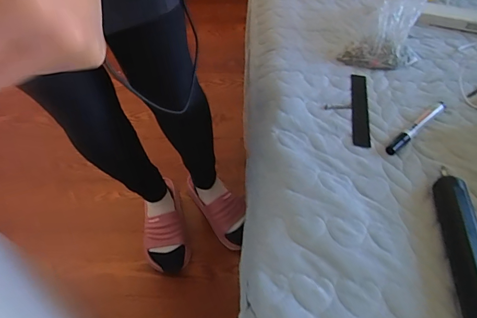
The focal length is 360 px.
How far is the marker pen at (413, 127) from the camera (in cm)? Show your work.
Opposite edges: (387, 153), (443, 102)
True size across the line of sight ~ 10.5 cm
Apparent size = sqrt((443 - 387)**2 + (153 - 102)**2) = 76 px
Depth = focal length * true size / apparent size = 360 * 10.5 / 76 = 49.7 cm
